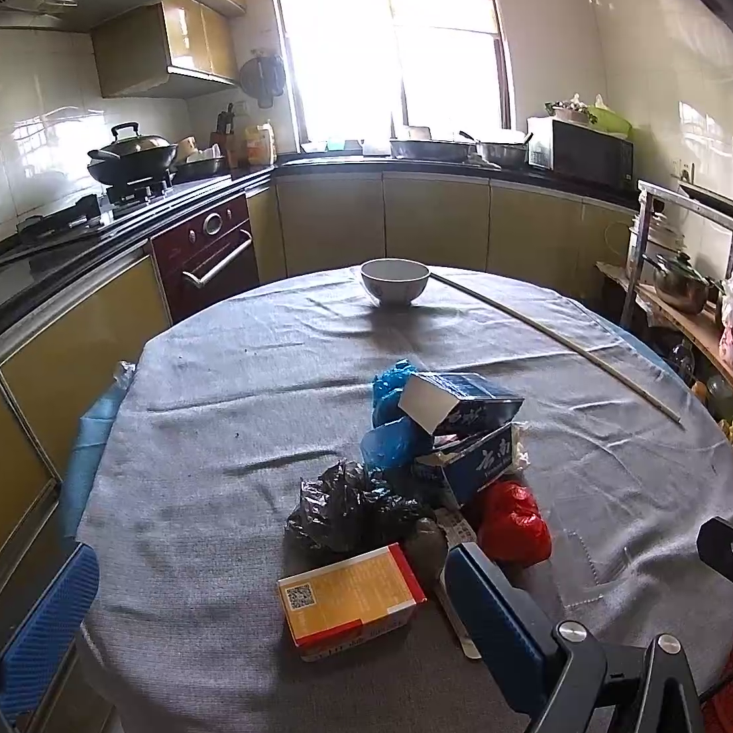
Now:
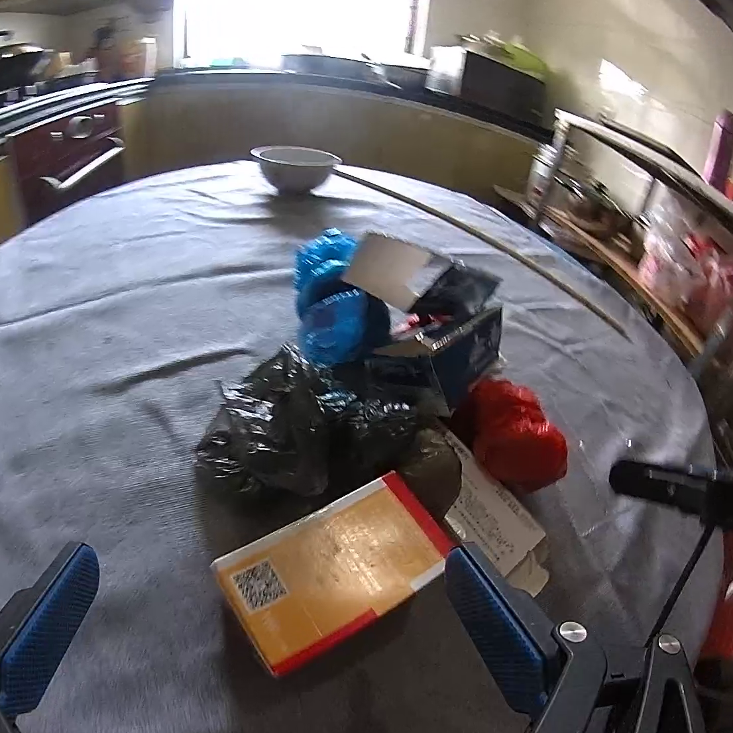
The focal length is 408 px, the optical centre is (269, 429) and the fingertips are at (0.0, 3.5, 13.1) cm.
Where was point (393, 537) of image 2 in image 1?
[384, 581]
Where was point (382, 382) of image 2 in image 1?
[418, 482]
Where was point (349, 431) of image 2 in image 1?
[376, 516]
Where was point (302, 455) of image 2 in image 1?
[337, 528]
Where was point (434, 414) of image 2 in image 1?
[454, 506]
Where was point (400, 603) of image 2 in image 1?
[378, 619]
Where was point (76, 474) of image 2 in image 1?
[206, 526]
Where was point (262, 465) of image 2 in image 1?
[314, 531]
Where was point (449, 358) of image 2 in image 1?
[458, 468]
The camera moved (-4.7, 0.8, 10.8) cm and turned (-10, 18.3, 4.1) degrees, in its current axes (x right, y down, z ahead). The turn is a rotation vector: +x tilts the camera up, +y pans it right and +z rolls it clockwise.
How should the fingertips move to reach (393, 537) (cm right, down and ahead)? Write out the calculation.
Same point in image 1: (384, 581)
Lens distortion: noticeable, but triangulation still works here
Without the rotation = (384, 581) rotated by (10, -18.3, -4.1) degrees = (256, 496)
Disparity in x = 256 - 393 = -137 px
Pixels from centre = 256 - 269 = -13 px
Depth = (focal length * move right - pixels from centre * move ahead) / disparity = (408 * (-4.7) - (-13) * 10.8) / (-137) = (-1917.6 - (-140.4)) / (-137) = -1777.2 / (-137) = 13.0 cm
Right of the camera: about 4.2 cm
Down from the camera: about 3.6 cm
Offset = (right, down, depth) - fingertips = (4.2, 3.6, 13.0) - (0.0, 3.5, 13.1) = (4.2, 0.1, -0.1) cm
Between the fingers? maybe
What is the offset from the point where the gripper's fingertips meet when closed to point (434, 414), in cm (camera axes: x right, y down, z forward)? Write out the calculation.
Same point in image 1: (454, 506)
Lens distortion: too large to triangulate
Estimated depth: about 21.7 cm
Right of the camera: about 9.3 cm
Down from the camera: about -0.8 cm
Offset = (right, down, depth) - fingertips = (9.3, -0.8, 21.7) - (0.0, 3.5, 13.1) = (9.3, -4.3, 8.6) cm
Between the fingers? no
